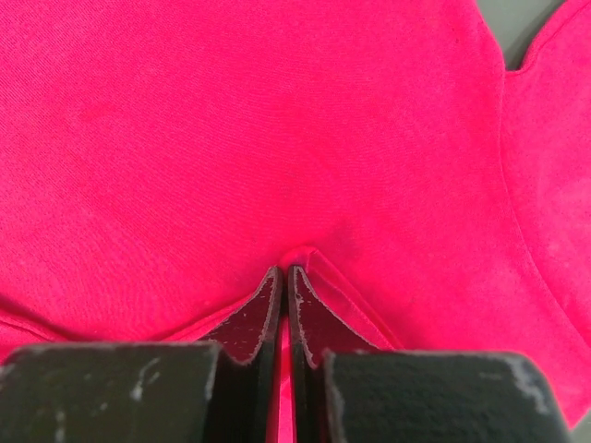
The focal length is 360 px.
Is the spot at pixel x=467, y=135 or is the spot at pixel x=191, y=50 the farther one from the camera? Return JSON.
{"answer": "spot at pixel x=467, y=135"}

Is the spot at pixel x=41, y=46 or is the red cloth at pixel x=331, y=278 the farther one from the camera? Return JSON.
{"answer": "red cloth at pixel x=331, y=278"}

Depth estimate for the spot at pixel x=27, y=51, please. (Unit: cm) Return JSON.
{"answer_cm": 10.6}

